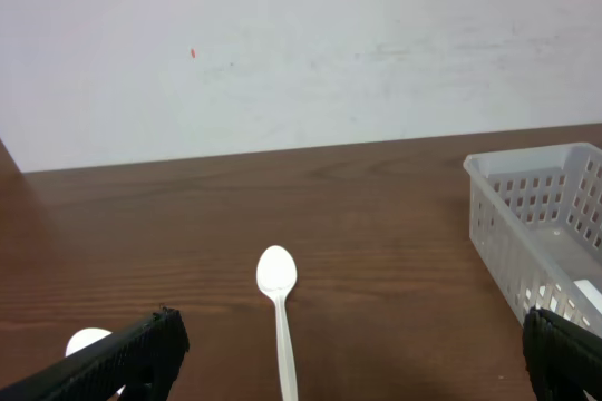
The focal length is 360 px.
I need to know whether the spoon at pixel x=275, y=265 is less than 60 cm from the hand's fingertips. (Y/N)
Y
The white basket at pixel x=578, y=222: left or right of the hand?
right
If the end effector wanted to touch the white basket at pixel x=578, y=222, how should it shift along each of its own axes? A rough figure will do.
9 in to the right, then 4 in down, then 9 in forward
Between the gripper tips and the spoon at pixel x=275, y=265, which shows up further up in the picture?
the spoon at pixel x=275, y=265
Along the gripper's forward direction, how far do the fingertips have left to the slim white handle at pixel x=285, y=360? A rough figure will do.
5 in
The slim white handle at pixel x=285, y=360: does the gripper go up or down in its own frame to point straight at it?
down
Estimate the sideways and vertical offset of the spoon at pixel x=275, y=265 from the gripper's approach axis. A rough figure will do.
3 in to the left, then 6 in down
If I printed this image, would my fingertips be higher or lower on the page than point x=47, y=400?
higher
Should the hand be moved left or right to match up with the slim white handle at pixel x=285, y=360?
left
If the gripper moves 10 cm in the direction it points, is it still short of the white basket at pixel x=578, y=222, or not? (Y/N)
Y
